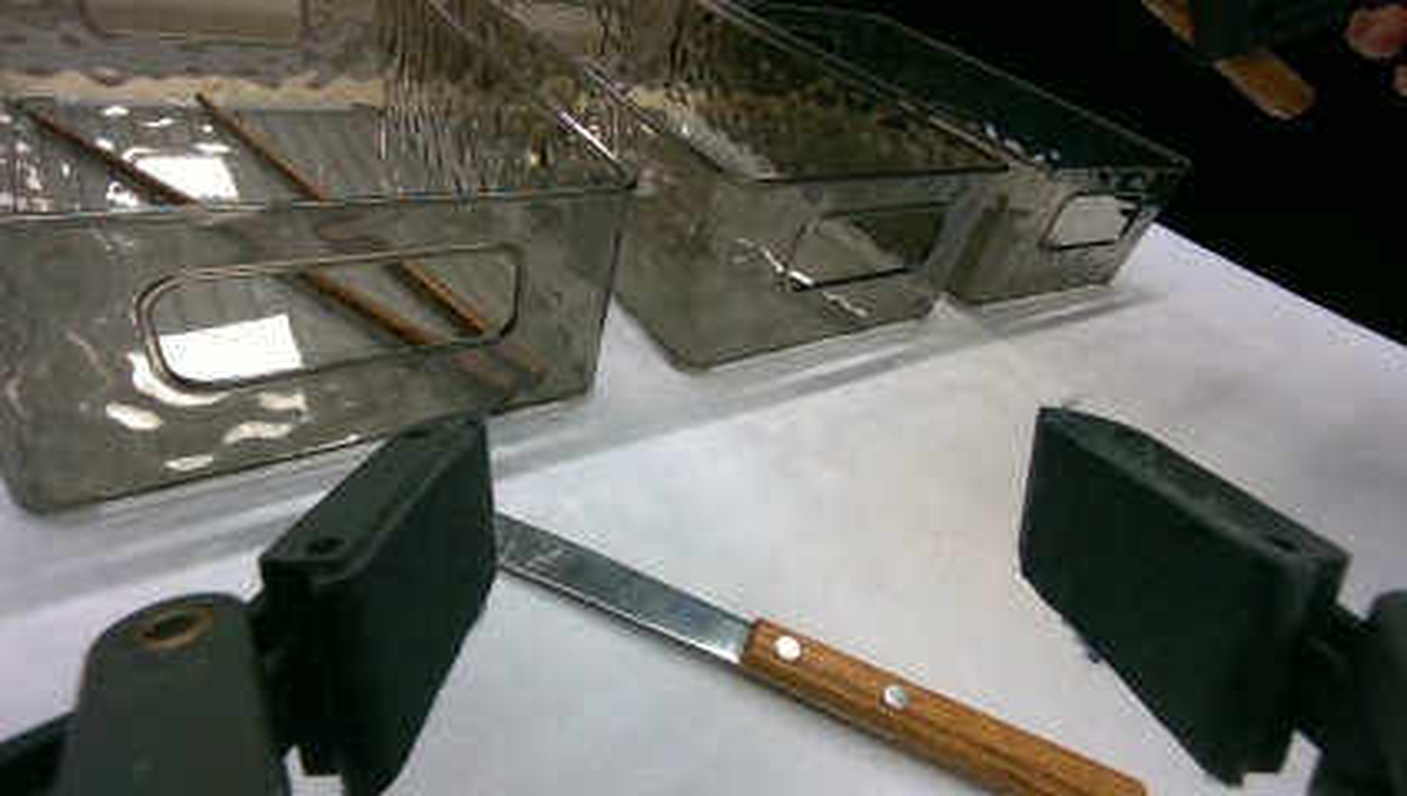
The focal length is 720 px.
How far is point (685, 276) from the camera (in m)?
0.249
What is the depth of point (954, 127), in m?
0.328
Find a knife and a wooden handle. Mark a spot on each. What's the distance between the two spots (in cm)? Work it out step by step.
Knife: at (1003, 757), depth ≈ 16.2 cm
Wooden handle: at (930, 724), depth ≈ 16.4 cm
Difference across the image ≈ 1.7 cm
Depth difference = 16.4 - 16.2 = 0.2 cm
Distance = √(difference across the image² + depth difference²) = √(1.7² + 0.2²) = 1.7 cm
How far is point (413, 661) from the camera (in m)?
0.073
